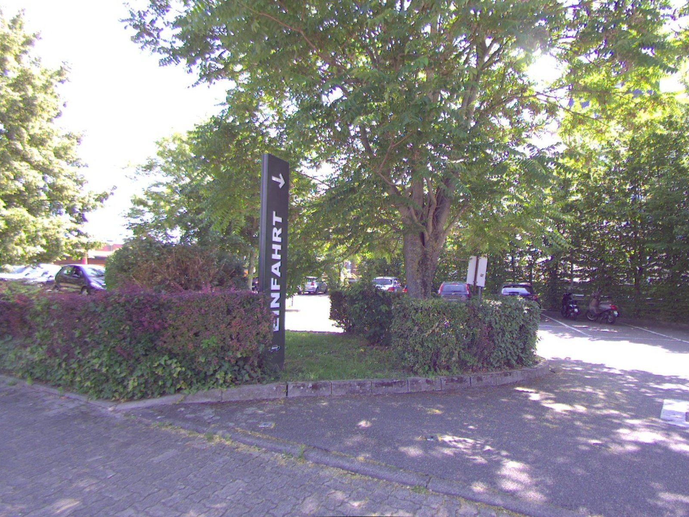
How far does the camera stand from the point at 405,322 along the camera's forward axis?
5516 millimetres

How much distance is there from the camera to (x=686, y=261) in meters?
14.4

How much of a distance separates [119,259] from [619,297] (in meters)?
22.6

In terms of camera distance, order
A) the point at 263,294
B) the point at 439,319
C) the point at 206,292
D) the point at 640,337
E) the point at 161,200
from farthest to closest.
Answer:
the point at 161,200, the point at 640,337, the point at 439,319, the point at 263,294, the point at 206,292

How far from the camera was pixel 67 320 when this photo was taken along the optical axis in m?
4.69

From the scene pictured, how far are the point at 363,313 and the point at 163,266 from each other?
11.0 ft

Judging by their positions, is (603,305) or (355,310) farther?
(603,305)

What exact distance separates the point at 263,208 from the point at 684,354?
32.2ft

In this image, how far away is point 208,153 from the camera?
7.43m

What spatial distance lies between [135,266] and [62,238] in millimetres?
11731

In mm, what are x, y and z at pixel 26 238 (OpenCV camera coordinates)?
(-9112, -561, 12631)

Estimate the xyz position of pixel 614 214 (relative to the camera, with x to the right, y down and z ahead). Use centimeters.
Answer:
(997, -156, 1520)

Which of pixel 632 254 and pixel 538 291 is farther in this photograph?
pixel 538 291

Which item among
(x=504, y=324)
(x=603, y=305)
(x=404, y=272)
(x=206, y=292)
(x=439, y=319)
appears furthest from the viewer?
(x=603, y=305)

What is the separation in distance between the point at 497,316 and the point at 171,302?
175 inches

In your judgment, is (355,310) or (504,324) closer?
(504,324)

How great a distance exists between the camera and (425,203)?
324 inches

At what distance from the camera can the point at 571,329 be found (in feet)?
43.4

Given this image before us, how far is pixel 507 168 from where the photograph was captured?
551cm

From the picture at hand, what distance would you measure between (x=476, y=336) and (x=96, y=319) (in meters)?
4.65

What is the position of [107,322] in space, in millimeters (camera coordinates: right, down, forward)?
(-2422, 627, 4463)

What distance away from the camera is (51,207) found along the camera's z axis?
16016mm

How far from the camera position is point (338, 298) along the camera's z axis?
1021 centimetres
